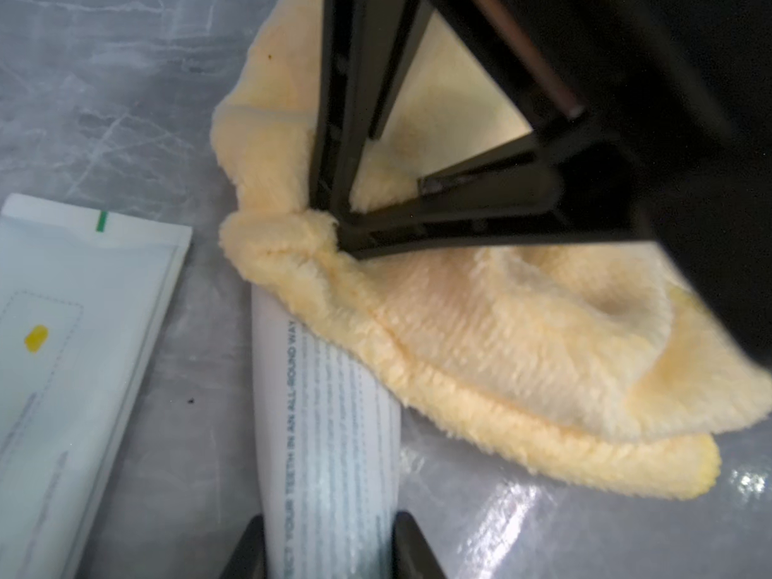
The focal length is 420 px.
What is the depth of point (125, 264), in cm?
11.5
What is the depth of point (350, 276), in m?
0.105
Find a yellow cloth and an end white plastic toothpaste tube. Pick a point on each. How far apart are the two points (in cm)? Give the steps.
Yellow cloth: at (559, 352), depth: about 9.8 cm
End white plastic toothpaste tube: at (328, 415), depth: about 9.3 cm
Difference across the image: about 5.5 cm
Depth difference = 9.8 - 9.3 = 0.5 cm
Total distance = sqrt(difference across the image^2 + depth difference^2) = sqrt(5.5^2 + 0.5^2) = 5.5 cm
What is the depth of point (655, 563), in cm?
11.2
